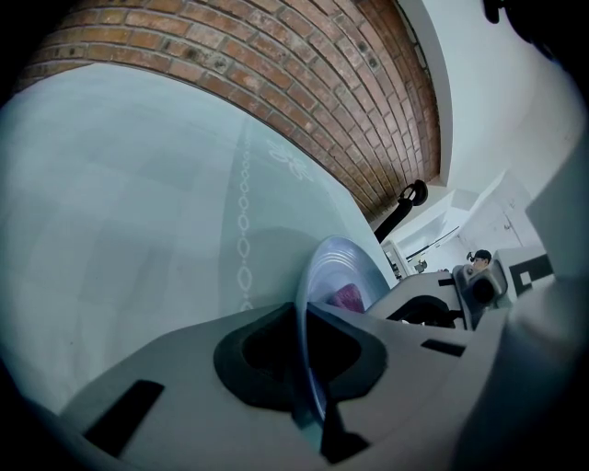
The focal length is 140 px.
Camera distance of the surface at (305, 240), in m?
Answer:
It's 0.190 meters away.
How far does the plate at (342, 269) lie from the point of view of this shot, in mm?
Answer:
It's about 177 millimeters away.
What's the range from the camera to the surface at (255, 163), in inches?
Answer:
Around 8.3 inches.
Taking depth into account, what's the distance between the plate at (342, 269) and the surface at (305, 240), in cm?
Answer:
Straight line: 6.5 centimeters.
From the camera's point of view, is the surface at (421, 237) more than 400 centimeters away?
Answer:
No.
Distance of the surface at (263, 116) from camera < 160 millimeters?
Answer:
No.
